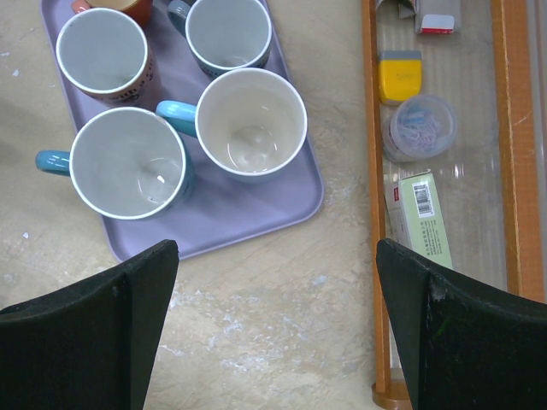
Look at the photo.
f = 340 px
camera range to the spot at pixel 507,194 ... 8 in
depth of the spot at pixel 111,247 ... 13 in
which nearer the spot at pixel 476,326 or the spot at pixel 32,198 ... the spot at pixel 476,326
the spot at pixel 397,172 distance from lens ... 14 in
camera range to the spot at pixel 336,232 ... 14 in
